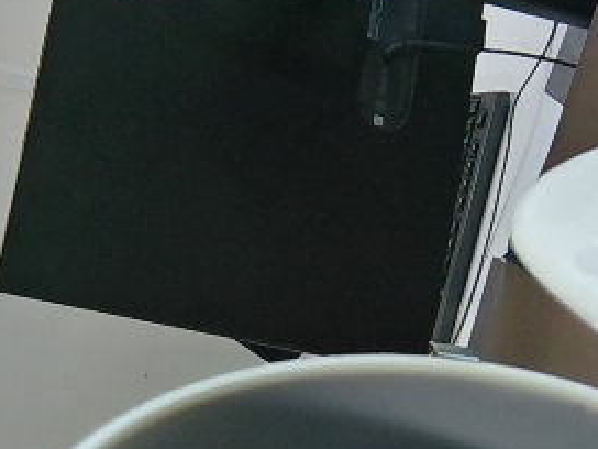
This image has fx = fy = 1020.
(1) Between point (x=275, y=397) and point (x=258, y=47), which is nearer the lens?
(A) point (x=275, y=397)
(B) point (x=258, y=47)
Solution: (A) point (x=275, y=397)
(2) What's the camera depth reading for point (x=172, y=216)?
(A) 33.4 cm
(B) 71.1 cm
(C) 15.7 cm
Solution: (B) 71.1 cm
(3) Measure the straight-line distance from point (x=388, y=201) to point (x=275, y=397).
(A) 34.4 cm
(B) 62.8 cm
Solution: (B) 62.8 cm
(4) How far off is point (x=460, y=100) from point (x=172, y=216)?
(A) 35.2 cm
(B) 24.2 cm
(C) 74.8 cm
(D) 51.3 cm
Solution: (B) 24.2 cm
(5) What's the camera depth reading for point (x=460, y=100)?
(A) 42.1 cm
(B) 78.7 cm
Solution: (B) 78.7 cm
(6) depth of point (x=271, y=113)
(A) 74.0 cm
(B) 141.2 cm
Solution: (A) 74.0 cm
